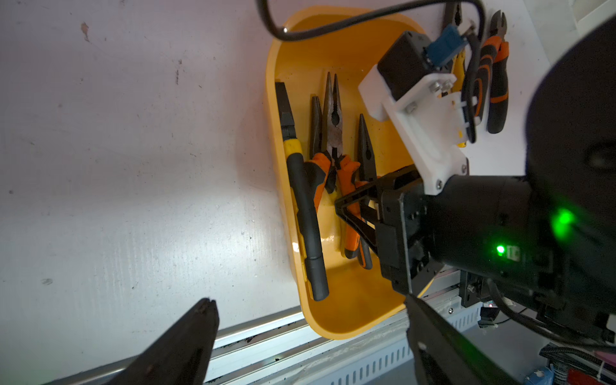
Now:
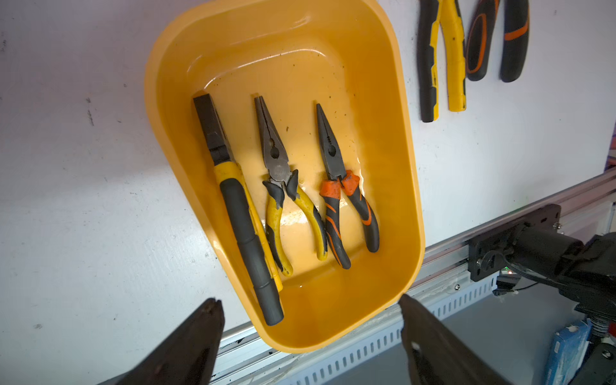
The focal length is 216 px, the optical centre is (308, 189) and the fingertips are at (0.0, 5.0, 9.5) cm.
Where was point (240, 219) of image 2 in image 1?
[301, 190]
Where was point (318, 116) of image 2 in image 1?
[360, 125]
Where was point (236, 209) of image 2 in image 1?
[298, 181]
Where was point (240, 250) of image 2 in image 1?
[298, 219]
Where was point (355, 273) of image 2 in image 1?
[371, 277]
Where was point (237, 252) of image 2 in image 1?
[296, 219]
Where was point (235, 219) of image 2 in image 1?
[297, 189]
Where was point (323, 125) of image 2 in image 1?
[364, 132]
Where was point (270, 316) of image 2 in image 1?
[317, 290]
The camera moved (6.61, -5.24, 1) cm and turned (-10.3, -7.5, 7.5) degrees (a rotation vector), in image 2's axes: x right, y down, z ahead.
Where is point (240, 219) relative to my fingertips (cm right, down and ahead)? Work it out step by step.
Match in image 1: (301, 190)
Lens distortion: small
Corrected for the turn = (301, 190) rotated by (10.3, 7.5, -7.5) degrees = (327, 150)
Disparity in x = 327 - 240 = 87 px
Pixels from centre = 327 - 308 = 19 px
Depth = (focal length * move right - pixels from centre * move ahead) / disparity = (216 * 6.61 - 19 * 1) / 87 = (1427.76 - 19) / 87 = 1408.76 / 87 = 16.2 cm
Right of the camera = (x - centre x) * depth / focal length = (240 - 308) * 16.2 / 216 = -5.1 cm
Down from the camera = (y - centre y) * depth / focal length = (219 - 189) * 16.2 / 216 = 2.2 cm
Offset = (right, down, depth) - fingertips = (-5.1, 2.2, 16.2) - (0.0, 5.0, 9.5) = (-5.1, -2.8, 6.7) cm
Between the fingers? no
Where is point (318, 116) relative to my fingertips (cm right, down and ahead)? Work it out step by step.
Match in image 1: (360, 125)
Lens distortion: small
Corrected for the turn = (360, 125) rotated by (10.3, 7.5, -7.5) degrees = (384, 67)
Disparity in x = 384 - 318 = 66 px
Pixels from centre = 384 - 308 = 76 px
Depth = (focal length * move right - pixels from centre * move ahead) / disparity = (216 * 6.61 - 76 * 1) / 66 = (1427.76 - 76) / 66 = 1351.76 / 66 = 20.5 cm
Right of the camera ~ 0.9 cm
Down from the camera ~ -6.5 cm
Offset = (right, down, depth) - fingertips = (0.9, -6.5, 20.5) - (0.0, 5.0, 9.5) = (0.9, -11.5, 11.0) cm
Between the fingers? no
